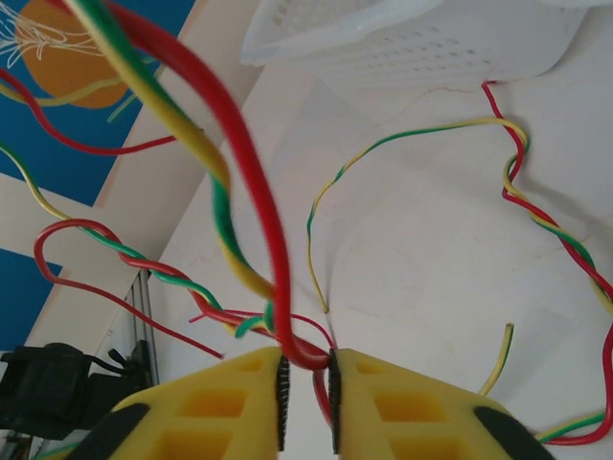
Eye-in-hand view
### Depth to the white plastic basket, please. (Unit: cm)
18.5 cm

